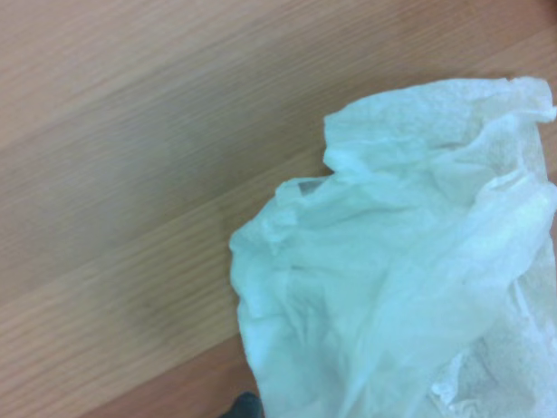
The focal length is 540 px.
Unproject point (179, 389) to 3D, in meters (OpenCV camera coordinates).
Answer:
(-0.028, 0.052, 0.156)

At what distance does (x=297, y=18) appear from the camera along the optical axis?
149mm

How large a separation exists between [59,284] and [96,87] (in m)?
0.05

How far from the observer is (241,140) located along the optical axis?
0.15 m

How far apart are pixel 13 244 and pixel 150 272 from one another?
36 millimetres

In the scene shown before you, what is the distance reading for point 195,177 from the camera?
15.1 centimetres

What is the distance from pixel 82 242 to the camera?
0.15 m

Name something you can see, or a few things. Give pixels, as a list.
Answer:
- tissue [408, 267]

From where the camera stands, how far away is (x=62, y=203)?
0.486 feet

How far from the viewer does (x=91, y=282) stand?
0.494 ft

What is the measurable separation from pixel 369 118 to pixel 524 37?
5.3cm

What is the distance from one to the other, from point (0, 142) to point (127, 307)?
0.180ft

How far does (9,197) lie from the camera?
146 mm

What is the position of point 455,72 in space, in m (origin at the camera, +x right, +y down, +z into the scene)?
(0.050, -0.039, 0.155)

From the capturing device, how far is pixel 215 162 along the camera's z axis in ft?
0.50
